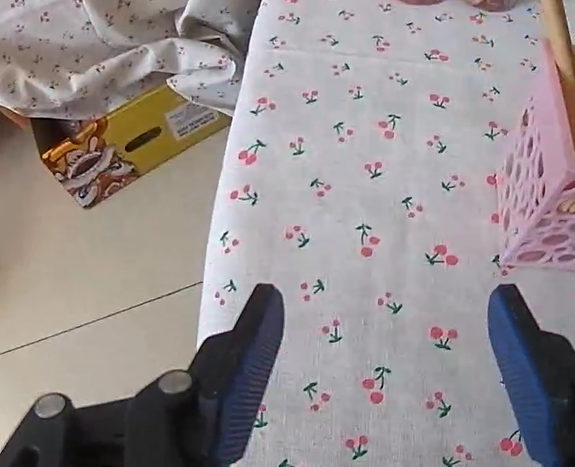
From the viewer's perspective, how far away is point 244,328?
0.10 m

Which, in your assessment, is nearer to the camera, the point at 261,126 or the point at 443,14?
the point at 261,126

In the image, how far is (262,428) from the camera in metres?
0.20

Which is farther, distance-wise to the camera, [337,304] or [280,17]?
[280,17]

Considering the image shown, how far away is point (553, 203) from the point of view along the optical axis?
15.9 cm

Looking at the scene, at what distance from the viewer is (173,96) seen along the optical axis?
0.56 metres

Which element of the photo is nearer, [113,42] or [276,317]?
[276,317]

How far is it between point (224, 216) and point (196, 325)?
33.5cm

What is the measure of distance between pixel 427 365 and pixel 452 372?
1.3cm

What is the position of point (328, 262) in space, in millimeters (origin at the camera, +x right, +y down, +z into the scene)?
(21, 15, 233)

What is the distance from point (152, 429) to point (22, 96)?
1.747 ft

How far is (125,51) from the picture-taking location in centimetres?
49.7

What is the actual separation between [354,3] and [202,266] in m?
0.39

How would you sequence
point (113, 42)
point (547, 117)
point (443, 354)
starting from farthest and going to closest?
point (113, 42) → point (443, 354) → point (547, 117)

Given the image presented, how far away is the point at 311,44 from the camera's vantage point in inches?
11.80

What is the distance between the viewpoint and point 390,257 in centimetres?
23.1

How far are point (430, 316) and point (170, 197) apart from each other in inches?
19.19

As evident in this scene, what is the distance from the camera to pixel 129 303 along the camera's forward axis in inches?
22.46

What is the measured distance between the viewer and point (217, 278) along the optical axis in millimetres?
238

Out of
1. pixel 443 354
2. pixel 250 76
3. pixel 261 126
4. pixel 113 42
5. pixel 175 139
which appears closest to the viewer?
pixel 443 354

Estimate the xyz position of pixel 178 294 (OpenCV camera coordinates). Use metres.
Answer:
(-0.145, 0.080, 0.571)

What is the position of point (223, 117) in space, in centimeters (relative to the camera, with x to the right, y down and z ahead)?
(-9.6, -16.6, 63.5)

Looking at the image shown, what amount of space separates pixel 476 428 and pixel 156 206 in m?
0.54
